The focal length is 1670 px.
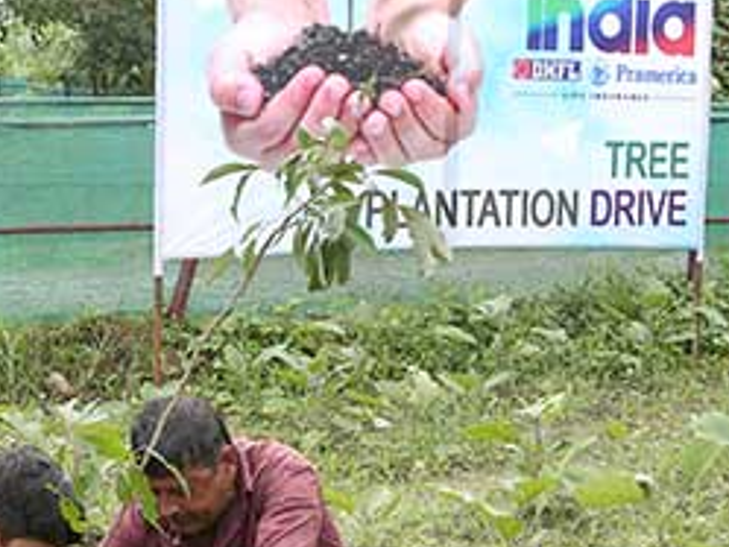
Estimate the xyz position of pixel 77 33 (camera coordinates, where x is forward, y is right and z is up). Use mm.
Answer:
(18678, -3211, 2690)

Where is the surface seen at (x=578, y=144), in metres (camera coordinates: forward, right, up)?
(7.98, 0.98, 0.59)

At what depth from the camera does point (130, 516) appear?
312cm

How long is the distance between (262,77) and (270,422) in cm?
157

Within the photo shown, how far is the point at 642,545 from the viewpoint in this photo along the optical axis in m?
4.75

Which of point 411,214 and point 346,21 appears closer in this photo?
point 411,214

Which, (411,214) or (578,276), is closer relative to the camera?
(411,214)

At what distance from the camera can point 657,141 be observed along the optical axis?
8.22 metres

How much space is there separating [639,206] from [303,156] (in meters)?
5.64

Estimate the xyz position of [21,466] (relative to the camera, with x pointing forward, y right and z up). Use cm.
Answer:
(262, -55, -31)

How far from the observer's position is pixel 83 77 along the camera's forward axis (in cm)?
1815

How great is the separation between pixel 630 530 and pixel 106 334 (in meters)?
3.09

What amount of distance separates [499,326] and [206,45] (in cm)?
196

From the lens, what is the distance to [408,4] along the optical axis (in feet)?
24.6

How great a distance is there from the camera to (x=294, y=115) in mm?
7154

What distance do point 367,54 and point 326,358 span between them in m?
1.41

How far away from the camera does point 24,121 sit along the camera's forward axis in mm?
7405

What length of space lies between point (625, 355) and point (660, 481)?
2.20 metres

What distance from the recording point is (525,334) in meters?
7.78

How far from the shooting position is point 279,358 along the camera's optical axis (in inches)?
271
